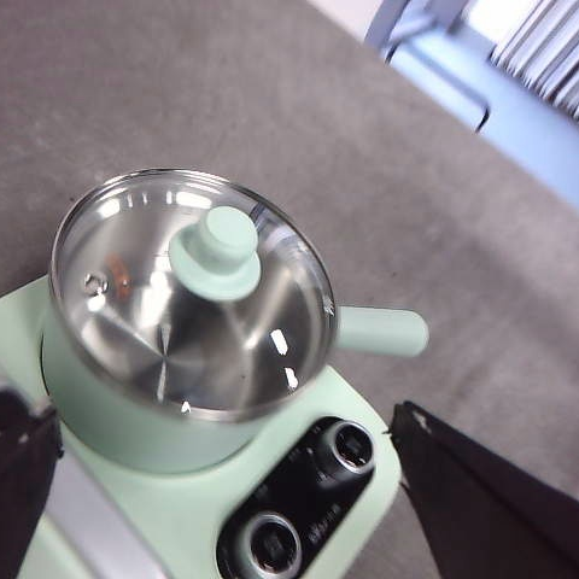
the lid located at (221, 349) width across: 15 cm.
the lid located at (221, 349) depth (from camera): 28 cm.
